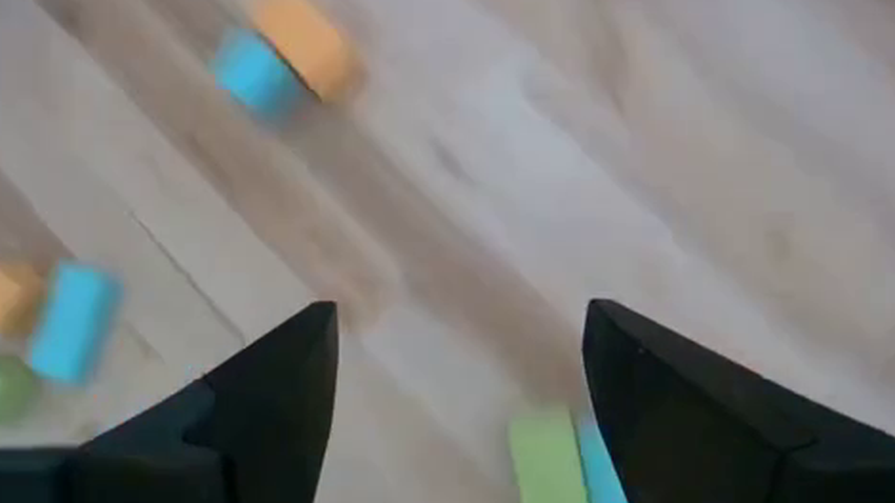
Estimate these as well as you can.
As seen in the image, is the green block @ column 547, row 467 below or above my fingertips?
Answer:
The green block @ column 547, row 467 appears below the fingertips in the image.
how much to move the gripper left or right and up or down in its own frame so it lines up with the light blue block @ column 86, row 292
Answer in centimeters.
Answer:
You'd move 18.6 cm left and 9.6 cm down.
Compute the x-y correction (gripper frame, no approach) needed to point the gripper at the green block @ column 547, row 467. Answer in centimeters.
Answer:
Aligning the claw with the green block @ column 547, row 467 in gripper coordinates takes 5.2 cm right and 14.4 cm down.
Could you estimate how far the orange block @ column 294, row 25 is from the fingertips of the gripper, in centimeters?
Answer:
The gap is 24.9 cm.
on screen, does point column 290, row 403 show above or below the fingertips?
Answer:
Point column 290, row 403 appears below the fingertips in the shot.
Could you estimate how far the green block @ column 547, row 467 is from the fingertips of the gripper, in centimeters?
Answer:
The gap is 19.8 cm.
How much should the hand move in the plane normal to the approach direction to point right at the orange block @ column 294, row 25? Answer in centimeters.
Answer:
The gripper should go 6.9 cm left and 4.1 cm up.
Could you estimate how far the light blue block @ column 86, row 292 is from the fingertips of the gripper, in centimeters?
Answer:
The gap is 29.2 cm.
